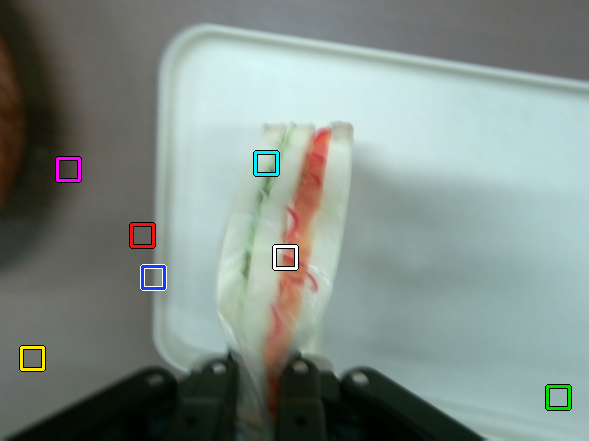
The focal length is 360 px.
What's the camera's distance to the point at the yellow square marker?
33.9 cm
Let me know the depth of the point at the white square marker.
12.8 cm
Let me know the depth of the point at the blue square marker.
29.2 cm
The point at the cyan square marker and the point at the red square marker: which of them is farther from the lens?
the point at the red square marker
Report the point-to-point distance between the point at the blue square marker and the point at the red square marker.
3.6 cm
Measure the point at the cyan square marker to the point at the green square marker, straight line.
29.5 cm
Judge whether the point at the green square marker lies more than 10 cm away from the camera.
yes
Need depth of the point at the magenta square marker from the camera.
26.8 cm
